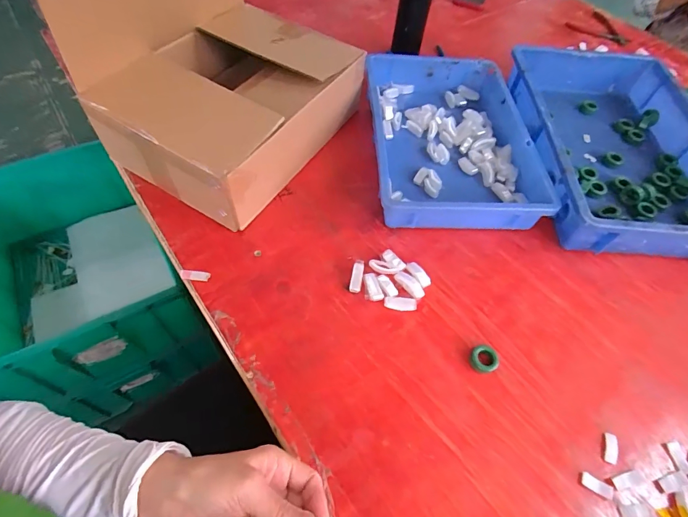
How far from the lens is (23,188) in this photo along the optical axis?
1015mm

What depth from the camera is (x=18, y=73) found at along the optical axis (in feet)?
6.06

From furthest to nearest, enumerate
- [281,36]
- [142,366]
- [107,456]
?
[142,366] > [281,36] > [107,456]

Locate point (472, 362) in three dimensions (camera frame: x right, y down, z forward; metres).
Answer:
(0.149, 0.121, 0.446)

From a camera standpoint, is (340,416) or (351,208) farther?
(351,208)

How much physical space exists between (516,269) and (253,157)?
382 millimetres

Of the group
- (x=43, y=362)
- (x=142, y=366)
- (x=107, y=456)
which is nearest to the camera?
(x=107, y=456)

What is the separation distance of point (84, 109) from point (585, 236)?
68.3cm

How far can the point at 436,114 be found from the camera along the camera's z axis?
2.201 ft

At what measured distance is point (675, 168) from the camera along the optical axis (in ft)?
2.15

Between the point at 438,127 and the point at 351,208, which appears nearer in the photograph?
the point at 351,208

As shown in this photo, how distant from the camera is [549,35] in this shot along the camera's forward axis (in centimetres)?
96.4

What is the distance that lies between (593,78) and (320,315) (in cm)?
74.5

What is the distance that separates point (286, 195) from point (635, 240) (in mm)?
493

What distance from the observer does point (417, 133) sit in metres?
0.67

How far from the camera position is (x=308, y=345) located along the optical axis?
444 millimetres

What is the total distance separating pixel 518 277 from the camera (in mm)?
525

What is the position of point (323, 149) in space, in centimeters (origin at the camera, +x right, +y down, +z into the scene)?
(-3.5, -18.2, 64.3)

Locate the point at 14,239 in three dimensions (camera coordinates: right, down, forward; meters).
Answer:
(-0.903, -0.052, 1.050)

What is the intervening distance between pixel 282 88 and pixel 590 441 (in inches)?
23.34

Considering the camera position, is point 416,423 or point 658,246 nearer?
point 416,423

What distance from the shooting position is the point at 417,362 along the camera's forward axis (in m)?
0.44

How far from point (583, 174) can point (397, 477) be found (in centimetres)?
54.6
